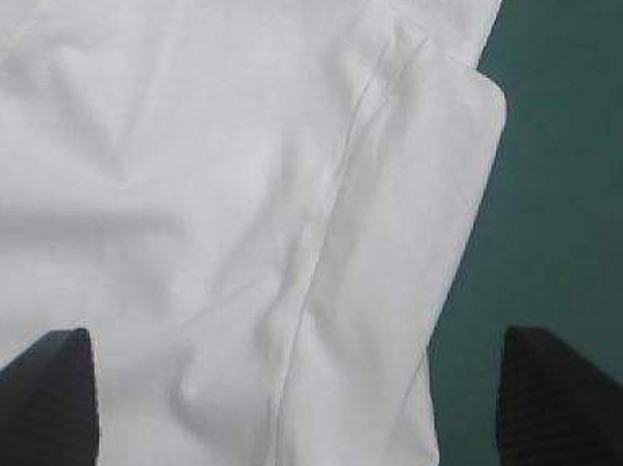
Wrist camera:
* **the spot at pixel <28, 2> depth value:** 14.0 inches
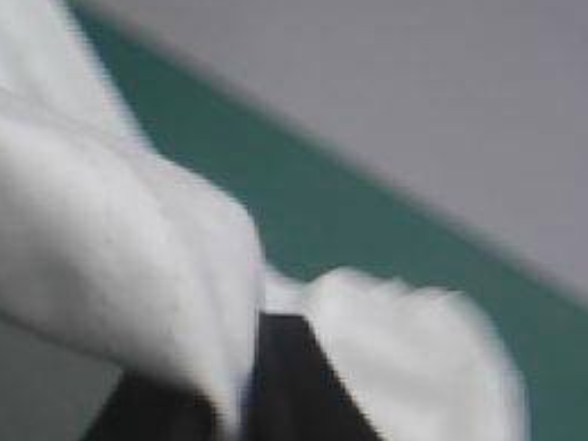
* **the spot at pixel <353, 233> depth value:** 26.6 inches
